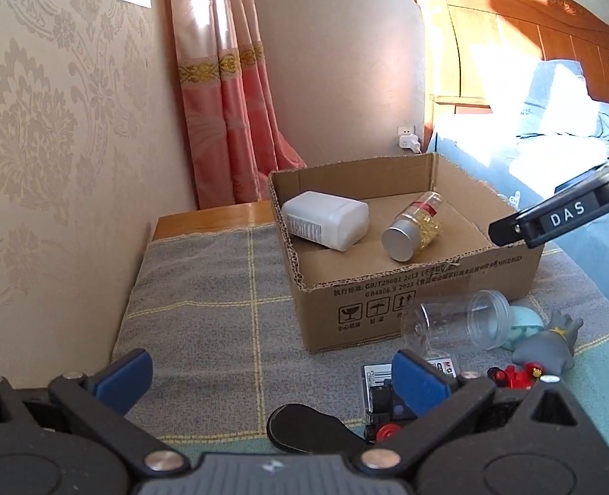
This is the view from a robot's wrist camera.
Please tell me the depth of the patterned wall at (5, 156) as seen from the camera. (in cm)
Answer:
18.3 centimeters, roughly.
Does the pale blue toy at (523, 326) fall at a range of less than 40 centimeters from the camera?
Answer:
Yes.
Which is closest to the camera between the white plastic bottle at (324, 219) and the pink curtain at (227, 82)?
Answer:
It looks like the white plastic bottle is nearer.
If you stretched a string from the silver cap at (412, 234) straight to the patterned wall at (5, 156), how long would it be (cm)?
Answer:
Straight line: 36.1 centimeters.
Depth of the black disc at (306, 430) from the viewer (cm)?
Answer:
Estimated at 24.1 centimeters.
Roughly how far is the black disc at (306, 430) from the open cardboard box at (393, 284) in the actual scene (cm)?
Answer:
I'd say 13.0 centimeters.
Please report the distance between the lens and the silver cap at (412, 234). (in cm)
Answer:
The silver cap at (412, 234) sits about 36.2 centimeters away.
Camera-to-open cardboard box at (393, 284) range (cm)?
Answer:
28.5 centimeters.
